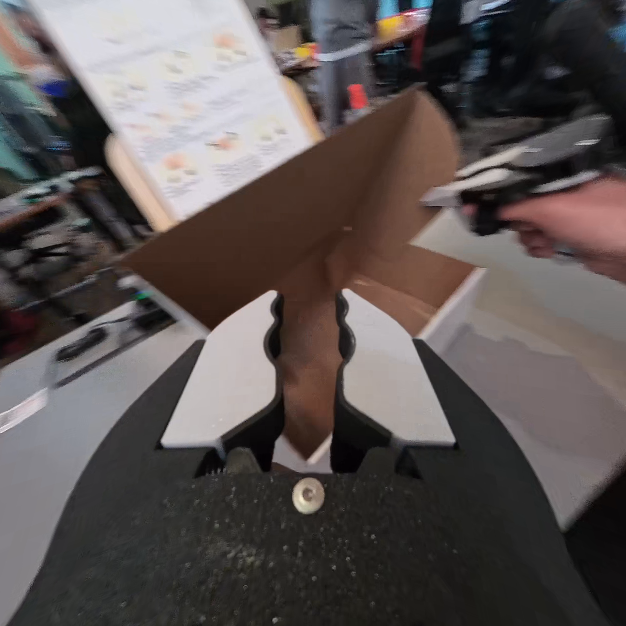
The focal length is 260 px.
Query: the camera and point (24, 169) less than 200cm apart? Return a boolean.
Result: false
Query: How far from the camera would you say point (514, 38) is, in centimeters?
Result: I'd estimate 144.8cm.
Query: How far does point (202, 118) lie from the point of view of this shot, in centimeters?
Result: Roughly 43.0cm.
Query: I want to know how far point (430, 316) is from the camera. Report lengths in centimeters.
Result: It's roughly 42.4cm from the lens.
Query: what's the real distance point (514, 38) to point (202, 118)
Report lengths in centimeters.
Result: Best guess: 203.1cm.
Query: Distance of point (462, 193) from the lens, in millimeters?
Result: Point (462, 193) sits about 259mm away.
